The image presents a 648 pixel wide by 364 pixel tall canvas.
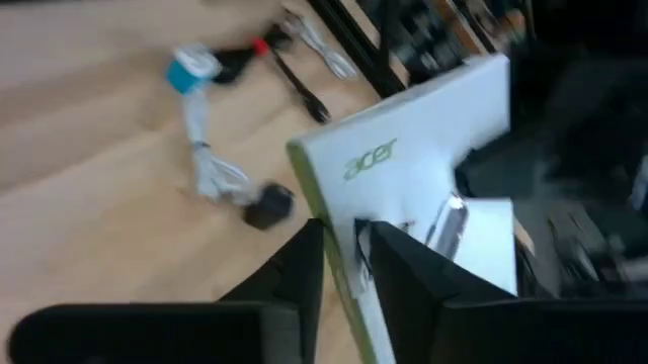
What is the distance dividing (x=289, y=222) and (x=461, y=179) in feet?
0.813

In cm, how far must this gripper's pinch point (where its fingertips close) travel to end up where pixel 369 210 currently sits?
1.1

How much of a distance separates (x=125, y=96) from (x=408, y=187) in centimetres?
28.3

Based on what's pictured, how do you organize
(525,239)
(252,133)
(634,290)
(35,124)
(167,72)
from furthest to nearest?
(634,290) > (525,239) > (252,133) > (167,72) > (35,124)

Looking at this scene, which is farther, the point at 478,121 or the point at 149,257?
the point at 149,257

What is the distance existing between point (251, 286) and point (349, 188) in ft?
0.149

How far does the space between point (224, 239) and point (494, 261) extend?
0.731 feet

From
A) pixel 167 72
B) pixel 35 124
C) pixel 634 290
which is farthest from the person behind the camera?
pixel 634 290

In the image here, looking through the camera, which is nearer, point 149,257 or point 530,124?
point 530,124

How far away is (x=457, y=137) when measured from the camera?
117 millimetres

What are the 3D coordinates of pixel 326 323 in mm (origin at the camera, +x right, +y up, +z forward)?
(5, -141, 324)

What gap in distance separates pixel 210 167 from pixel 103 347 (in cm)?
26.7

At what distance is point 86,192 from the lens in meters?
0.240

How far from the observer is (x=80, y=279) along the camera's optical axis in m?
0.217

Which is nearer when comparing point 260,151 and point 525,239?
point 260,151

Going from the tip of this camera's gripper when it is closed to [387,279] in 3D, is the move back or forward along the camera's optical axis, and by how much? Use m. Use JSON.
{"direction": "back", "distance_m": 0.022}

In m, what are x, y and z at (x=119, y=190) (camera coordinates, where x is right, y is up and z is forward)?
(-0.157, -0.008, 0.255)

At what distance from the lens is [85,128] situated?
10.16 inches

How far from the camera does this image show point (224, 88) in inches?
14.57

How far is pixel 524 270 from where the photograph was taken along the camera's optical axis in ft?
2.037

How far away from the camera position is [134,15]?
1.095ft

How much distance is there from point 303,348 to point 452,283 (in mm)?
31

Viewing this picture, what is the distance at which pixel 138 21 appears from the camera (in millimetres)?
334

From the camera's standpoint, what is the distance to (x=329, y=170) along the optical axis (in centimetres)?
9.4

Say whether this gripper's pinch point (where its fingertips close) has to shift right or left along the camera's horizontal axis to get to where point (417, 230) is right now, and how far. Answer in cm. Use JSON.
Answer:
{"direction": "right", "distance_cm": 2.3}

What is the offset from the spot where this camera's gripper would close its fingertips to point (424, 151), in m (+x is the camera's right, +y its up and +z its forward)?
(0.024, 0.028, 0.001)

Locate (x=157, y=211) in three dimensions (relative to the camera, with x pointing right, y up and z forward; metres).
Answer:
(-0.133, -0.026, 0.267)
